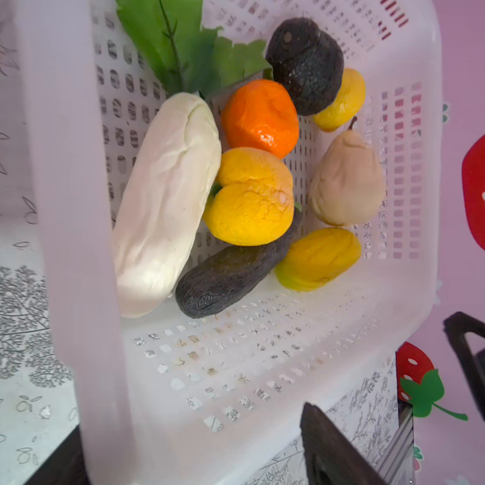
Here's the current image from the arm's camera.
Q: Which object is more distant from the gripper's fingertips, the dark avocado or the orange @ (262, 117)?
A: dark avocado
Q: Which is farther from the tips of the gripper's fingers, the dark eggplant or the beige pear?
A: beige pear
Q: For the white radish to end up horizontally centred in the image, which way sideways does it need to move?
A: right
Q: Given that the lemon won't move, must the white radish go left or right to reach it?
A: right
